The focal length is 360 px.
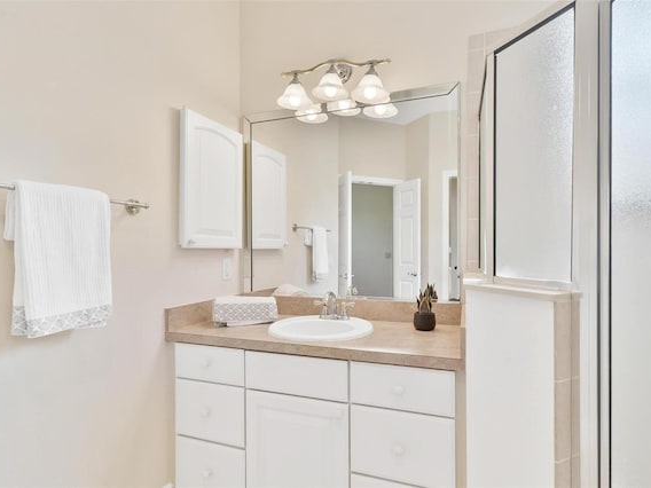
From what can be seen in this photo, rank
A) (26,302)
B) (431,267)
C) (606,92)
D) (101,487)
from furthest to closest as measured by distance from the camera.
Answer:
(431,267) > (101,487) > (26,302) > (606,92)

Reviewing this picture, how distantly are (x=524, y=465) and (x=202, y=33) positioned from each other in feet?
7.34

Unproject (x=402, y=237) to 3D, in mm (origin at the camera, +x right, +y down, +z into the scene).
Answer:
(406, -33, 1870)

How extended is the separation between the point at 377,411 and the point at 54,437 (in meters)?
1.08

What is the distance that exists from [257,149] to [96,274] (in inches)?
46.8

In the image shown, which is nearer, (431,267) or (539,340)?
(539,340)

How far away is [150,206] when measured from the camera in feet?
5.09

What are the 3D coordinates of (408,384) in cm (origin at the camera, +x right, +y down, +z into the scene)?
(30, 50, 127)

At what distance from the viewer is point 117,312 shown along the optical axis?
141 centimetres

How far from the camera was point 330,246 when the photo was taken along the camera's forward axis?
203cm

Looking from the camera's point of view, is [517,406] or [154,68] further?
[154,68]

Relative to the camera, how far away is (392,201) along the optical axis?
190 cm

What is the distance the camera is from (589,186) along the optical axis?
834 millimetres

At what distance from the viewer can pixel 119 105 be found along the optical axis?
141 centimetres

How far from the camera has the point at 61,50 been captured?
1.22m

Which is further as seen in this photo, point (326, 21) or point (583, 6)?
point (326, 21)

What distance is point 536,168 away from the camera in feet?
3.22

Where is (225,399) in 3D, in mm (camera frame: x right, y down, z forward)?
(-427, 663, 1552)

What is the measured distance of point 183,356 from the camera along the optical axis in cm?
163

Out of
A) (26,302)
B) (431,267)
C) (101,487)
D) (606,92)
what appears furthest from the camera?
(431,267)

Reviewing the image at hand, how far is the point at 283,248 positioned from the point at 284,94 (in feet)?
2.82

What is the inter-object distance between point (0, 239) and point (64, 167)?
0.99 feet

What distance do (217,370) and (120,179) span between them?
2.86ft
